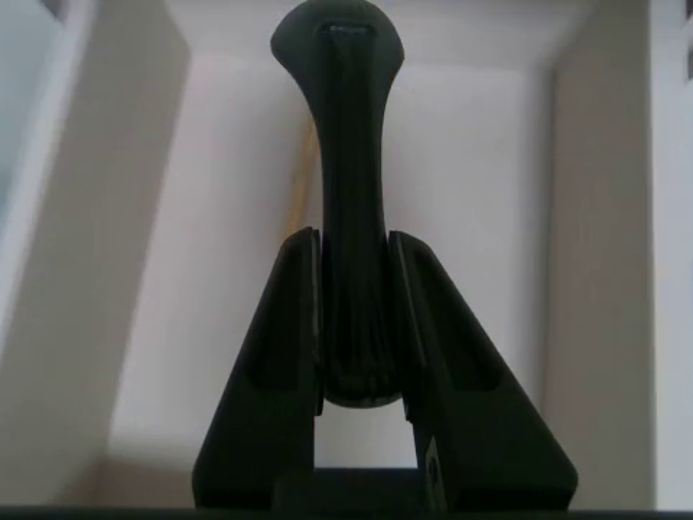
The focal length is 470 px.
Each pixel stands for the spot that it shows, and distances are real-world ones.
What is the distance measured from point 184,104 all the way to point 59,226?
17.9cm

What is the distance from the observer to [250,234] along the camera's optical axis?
15.96 inches

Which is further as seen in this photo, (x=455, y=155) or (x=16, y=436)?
(x=455, y=155)

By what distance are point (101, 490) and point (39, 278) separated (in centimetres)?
20.1

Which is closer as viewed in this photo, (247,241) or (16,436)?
(16,436)

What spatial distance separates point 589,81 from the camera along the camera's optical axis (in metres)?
0.349

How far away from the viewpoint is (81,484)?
33.6 cm

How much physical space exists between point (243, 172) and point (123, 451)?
251 millimetres

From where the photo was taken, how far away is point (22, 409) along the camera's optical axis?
0.867 ft

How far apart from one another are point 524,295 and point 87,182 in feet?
1.143

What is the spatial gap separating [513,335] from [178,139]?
1.095ft

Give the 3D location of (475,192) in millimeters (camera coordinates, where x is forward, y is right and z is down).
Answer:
(414, 111, -58)

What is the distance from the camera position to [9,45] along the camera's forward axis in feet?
1.113

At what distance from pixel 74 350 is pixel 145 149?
0.162 metres

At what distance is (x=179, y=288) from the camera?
394 mm

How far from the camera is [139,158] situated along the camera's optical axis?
0.362 m

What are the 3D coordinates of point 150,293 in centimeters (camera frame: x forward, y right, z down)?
(38.9, -16.5, 2.9)

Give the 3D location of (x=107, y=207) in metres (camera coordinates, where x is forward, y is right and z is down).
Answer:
(0.328, -0.171, -0.038)

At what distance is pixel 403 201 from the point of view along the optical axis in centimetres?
41.8

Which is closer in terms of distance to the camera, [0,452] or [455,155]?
[0,452]

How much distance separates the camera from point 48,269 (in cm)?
27.5
